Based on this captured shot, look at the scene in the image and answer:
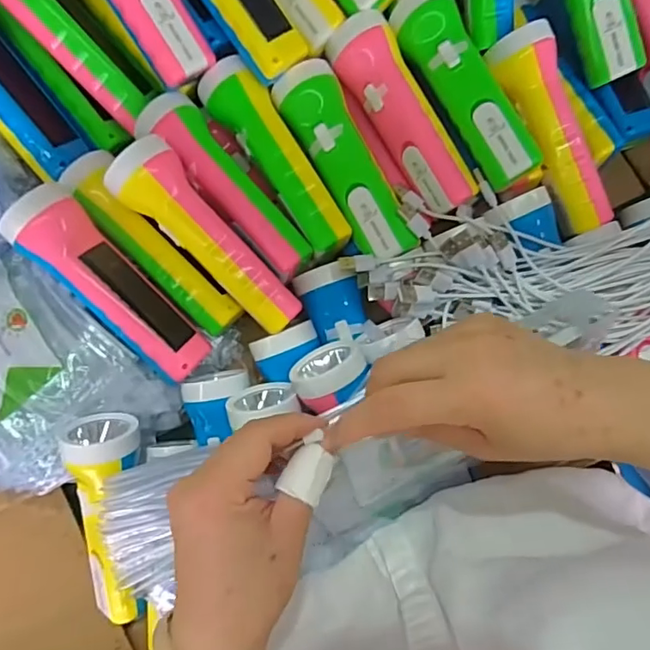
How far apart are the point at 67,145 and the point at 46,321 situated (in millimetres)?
132

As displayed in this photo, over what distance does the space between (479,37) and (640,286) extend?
0.228 metres

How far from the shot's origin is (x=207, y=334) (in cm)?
41.8

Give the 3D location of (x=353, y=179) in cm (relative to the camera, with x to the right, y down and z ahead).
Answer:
(2.2, -11.0, 40.7)

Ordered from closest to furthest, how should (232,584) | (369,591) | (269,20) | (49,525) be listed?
(232,584)
(369,591)
(269,20)
(49,525)

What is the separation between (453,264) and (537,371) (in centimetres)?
16.3

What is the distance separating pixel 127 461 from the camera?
0.391 meters

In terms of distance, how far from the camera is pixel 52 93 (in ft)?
1.367

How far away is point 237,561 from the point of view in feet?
0.800

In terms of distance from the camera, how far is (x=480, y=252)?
0.384 meters

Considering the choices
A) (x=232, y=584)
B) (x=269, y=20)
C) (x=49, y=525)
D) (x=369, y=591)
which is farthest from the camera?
(x=49, y=525)

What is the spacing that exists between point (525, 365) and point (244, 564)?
16.4 centimetres

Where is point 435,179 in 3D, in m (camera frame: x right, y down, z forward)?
(0.086, -0.112, 0.411)

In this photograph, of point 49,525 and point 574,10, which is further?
point 49,525

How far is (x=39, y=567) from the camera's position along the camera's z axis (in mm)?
460

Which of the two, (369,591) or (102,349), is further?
(102,349)

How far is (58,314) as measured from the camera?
1.314ft

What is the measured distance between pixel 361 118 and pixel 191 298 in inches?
7.93

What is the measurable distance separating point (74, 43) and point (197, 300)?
0.647ft

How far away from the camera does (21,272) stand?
1.354 feet

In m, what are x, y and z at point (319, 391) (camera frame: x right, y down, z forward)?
(-0.003, 0.046, 0.364)

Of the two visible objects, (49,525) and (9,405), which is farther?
(49,525)

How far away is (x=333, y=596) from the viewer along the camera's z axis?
1.168 ft
